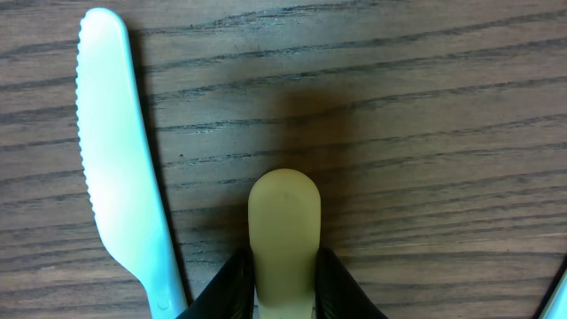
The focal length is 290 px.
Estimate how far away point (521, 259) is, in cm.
10.1
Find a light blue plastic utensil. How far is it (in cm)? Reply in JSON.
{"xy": [115, 151], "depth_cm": 8.7}
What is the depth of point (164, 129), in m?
0.088
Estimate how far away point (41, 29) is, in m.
0.081
